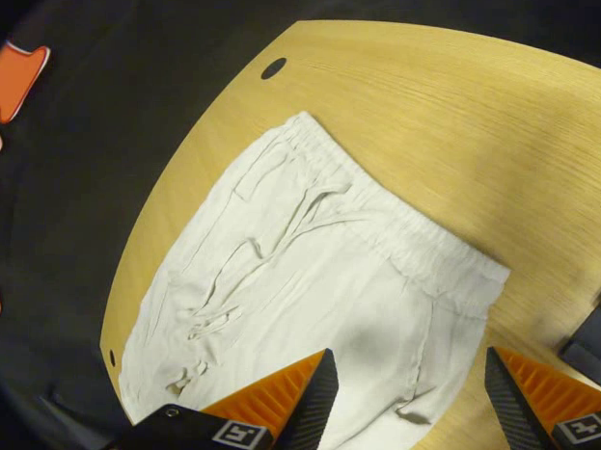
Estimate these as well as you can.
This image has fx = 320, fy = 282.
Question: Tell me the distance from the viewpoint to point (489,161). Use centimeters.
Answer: around 19.5 cm

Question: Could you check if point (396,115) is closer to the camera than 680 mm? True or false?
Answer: true

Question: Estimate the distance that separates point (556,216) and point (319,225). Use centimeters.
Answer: around 18.7 cm

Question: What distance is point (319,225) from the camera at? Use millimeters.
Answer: around 276 mm

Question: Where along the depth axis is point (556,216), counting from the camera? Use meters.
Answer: around 0.151 m

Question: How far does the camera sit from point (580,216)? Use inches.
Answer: around 5.5 in

